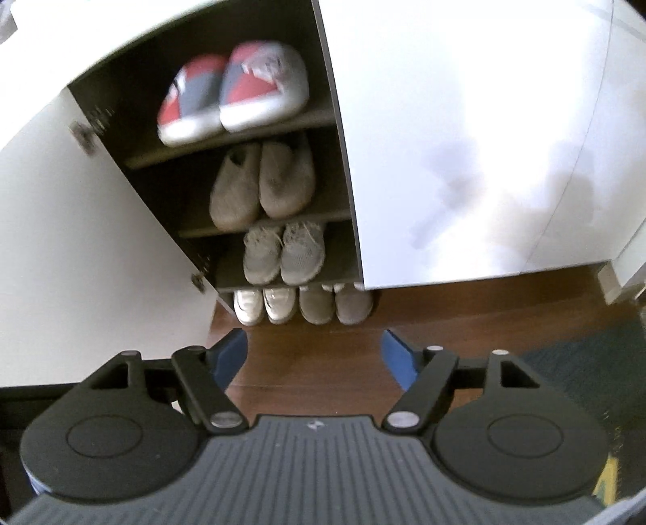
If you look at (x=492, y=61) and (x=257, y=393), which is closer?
(x=492, y=61)

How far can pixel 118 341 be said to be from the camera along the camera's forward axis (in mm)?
422

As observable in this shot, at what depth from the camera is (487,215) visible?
0.490m

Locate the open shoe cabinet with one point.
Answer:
[339, 170]

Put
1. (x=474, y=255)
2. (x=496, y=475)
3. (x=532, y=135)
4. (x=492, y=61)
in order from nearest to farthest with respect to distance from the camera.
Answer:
(x=496, y=475) → (x=492, y=61) → (x=532, y=135) → (x=474, y=255)

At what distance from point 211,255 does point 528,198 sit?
0.742 meters

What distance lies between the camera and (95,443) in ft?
0.125

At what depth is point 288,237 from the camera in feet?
2.318

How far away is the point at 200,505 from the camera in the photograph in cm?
3.2

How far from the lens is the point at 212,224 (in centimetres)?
59.3

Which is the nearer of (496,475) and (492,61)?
(496,475)

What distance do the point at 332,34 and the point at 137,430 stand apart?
1.236 feet

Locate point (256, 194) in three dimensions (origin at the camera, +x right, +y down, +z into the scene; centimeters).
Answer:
(-11.8, -12.8, 55.9)

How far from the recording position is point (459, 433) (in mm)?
49

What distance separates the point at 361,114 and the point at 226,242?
1.876 ft

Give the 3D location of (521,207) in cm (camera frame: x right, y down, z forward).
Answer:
(38.3, -10.0, 46.6)

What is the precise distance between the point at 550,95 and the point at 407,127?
23.6cm

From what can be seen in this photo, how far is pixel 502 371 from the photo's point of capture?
7.4 centimetres
